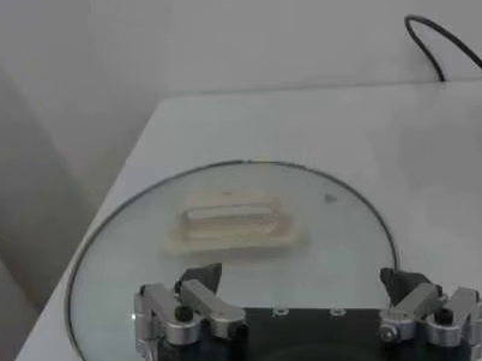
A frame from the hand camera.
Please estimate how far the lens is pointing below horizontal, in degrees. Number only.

37

